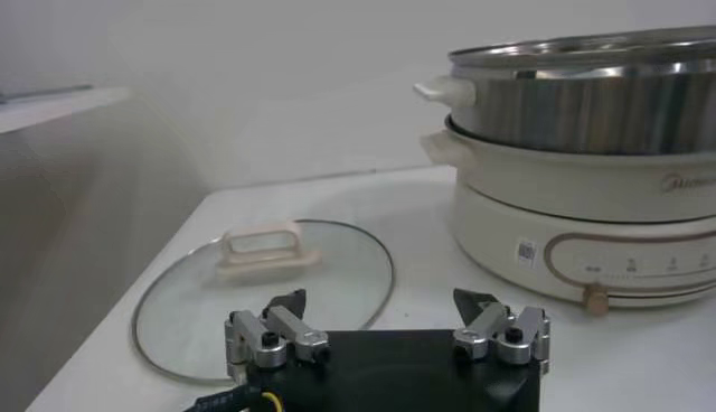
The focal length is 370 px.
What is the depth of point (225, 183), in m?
0.72
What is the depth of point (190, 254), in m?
0.50
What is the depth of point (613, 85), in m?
0.25
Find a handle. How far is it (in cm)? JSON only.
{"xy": [239, 262], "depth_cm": 41.4}
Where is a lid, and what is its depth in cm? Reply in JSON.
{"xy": [321, 256], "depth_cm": 46.1}
